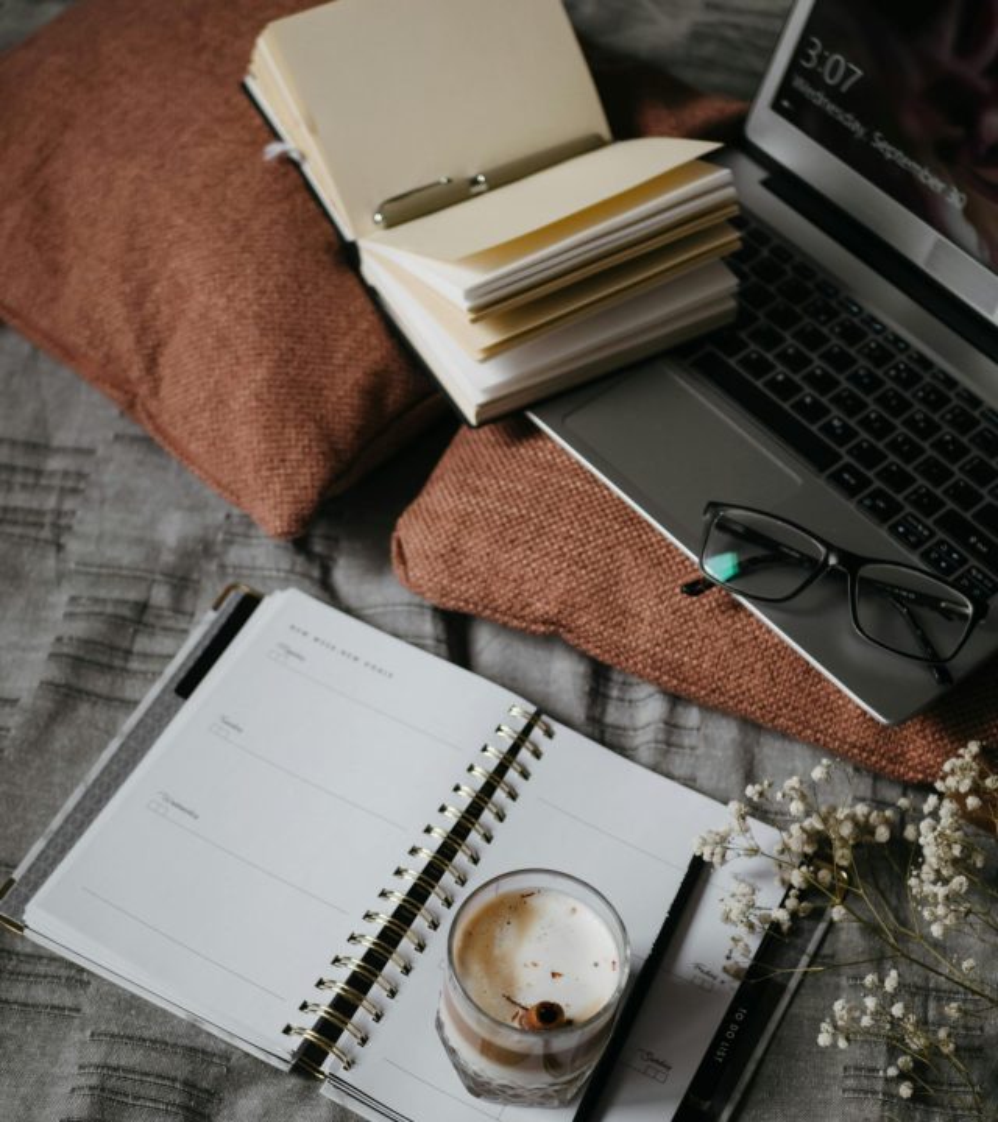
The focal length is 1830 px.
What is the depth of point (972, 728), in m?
0.873
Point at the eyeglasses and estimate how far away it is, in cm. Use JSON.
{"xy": [870, 585], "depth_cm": 87.5}
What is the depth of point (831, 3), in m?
0.944
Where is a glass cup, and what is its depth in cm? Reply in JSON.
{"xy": [530, 985], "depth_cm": 75.8}
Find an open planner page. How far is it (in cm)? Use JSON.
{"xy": [268, 820], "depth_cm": 85.6}
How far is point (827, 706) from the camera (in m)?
0.879
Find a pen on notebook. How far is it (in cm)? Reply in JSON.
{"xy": [476, 183], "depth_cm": 97.7}
